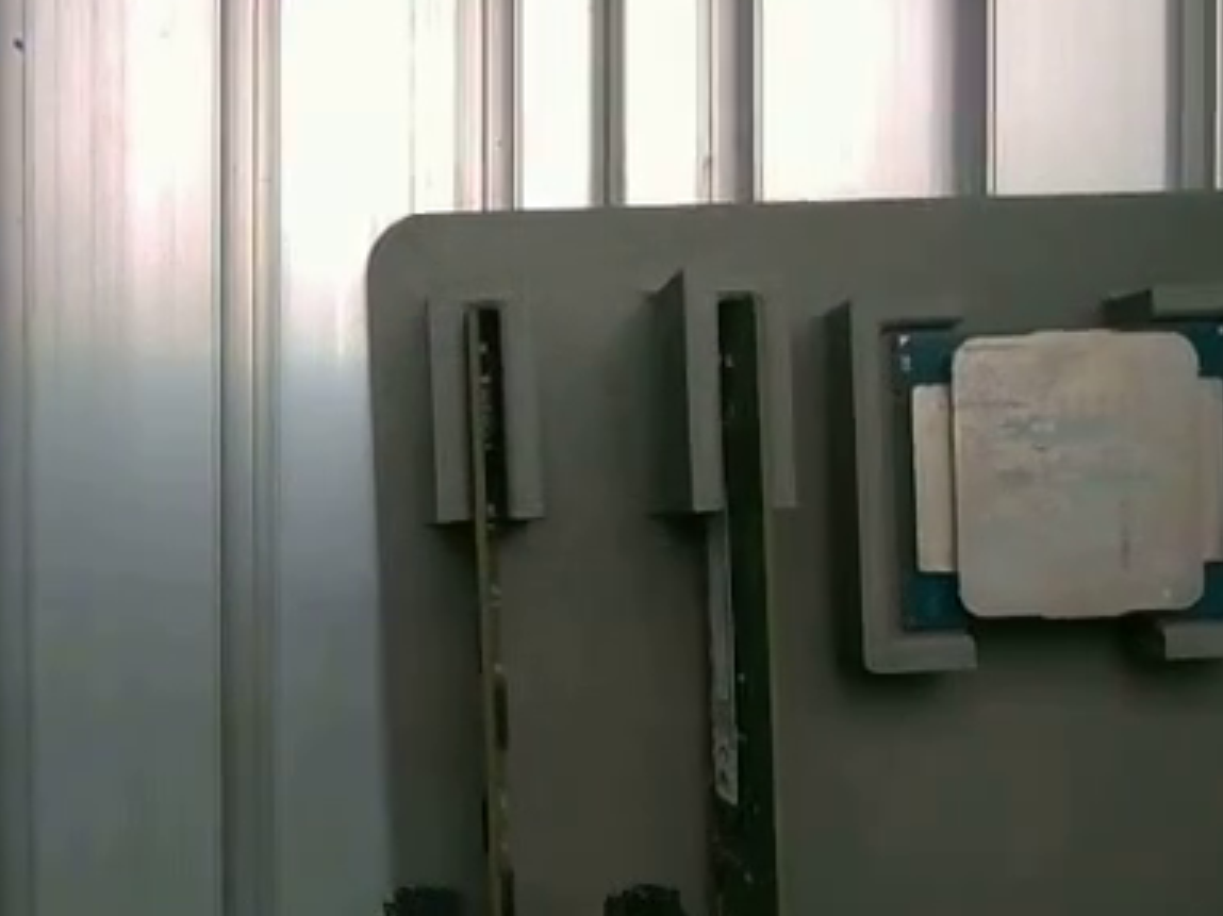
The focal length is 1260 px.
Prompt: Camera-to-square silver processor chip range in centimetres? Round it.
Response: 19

Prompt: Does the square silver processor chip stretch wider than 9 cm? Answer yes or no.
Response: No

